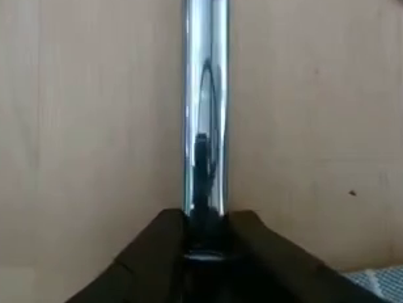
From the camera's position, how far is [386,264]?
0.312 feet

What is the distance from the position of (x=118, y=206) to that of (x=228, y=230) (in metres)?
0.025

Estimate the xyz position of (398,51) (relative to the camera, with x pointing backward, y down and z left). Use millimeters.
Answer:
(-95, -21, -41)

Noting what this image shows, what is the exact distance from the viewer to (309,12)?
9.3 cm

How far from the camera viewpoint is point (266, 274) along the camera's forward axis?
7.4cm

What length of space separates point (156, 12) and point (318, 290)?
6.2cm

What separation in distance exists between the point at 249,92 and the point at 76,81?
1.47 inches

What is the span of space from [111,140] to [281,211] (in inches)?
1.57

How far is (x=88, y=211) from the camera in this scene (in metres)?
0.091

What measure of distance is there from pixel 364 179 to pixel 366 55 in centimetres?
2.6

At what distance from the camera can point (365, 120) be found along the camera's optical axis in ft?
0.310

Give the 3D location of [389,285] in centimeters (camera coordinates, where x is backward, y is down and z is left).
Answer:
(-8.5, 2.6, -3.6)

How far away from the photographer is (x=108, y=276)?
6.8 cm

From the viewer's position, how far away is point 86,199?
91 mm

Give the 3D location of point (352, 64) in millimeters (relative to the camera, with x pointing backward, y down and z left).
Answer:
(-94, -18, -32)

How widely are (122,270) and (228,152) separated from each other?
1.38 inches

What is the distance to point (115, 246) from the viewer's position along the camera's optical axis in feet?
0.300

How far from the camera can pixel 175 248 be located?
3.21 inches
